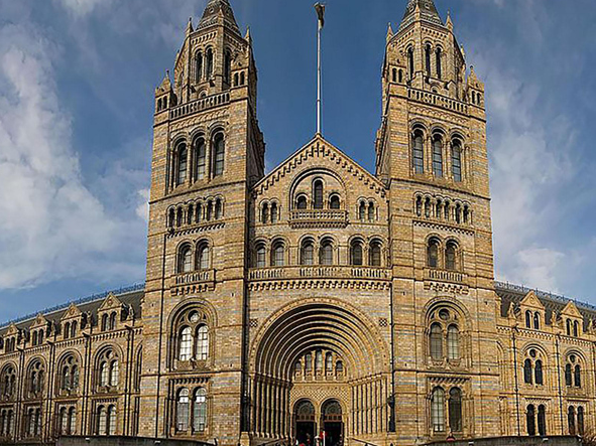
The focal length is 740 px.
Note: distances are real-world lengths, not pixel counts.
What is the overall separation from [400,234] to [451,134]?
29.6ft

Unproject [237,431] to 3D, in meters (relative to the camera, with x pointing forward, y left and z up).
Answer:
(43.38, 3.54, -12.24)

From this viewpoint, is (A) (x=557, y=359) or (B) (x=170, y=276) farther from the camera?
(A) (x=557, y=359)

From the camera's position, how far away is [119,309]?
62213 mm

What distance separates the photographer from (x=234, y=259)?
4696cm

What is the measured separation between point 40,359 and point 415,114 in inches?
1674

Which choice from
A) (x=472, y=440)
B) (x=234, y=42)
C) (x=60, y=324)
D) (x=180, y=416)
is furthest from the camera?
(x=60, y=324)

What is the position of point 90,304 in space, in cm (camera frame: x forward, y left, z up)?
(7677, 2139, -842)

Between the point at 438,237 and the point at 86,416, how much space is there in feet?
111

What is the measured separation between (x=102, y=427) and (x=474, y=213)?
115 ft

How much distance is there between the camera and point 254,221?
159ft

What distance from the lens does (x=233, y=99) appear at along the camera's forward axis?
50.6 m

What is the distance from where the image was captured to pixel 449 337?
4678 cm

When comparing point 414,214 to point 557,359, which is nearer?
point 414,214

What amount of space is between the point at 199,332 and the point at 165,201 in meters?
9.54

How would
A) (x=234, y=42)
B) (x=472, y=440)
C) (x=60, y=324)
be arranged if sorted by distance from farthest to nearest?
(x=60, y=324), (x=234, y=42), (x=472, y=440)

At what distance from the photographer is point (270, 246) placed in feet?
157

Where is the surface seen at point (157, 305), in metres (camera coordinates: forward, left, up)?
(48.08, 9.07, -5.35)

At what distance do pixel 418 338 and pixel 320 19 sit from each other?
24.9m

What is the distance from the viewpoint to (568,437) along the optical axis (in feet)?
122

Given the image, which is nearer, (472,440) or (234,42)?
(472,440)

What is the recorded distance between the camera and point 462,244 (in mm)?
48543

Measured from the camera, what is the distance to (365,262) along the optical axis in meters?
47.4
